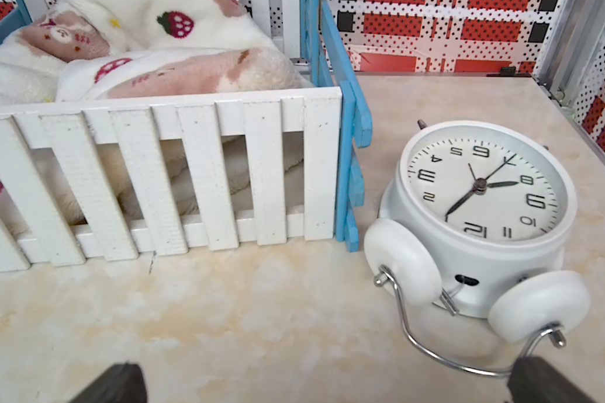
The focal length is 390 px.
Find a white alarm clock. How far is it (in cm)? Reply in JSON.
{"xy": [467, 235], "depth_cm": 20.4}
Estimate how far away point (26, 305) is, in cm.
22.5
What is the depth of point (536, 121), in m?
0.388
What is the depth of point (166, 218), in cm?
23.2
